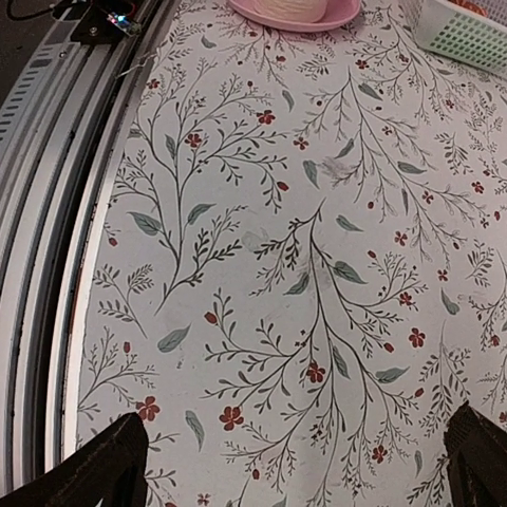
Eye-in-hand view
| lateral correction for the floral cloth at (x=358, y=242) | right |
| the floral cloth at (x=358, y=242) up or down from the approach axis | down |
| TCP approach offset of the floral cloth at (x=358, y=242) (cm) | 22.7 |
